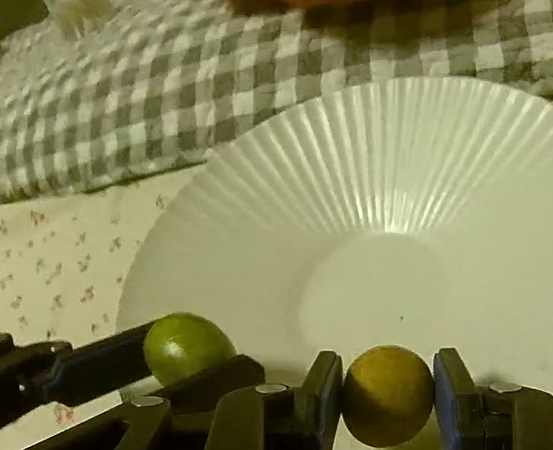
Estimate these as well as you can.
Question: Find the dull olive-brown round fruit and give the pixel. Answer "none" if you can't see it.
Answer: (x=387, y=394)

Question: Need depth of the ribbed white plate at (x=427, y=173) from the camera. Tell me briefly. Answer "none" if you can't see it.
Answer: It's about 25.3 cm away.

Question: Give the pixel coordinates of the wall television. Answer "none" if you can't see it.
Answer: none

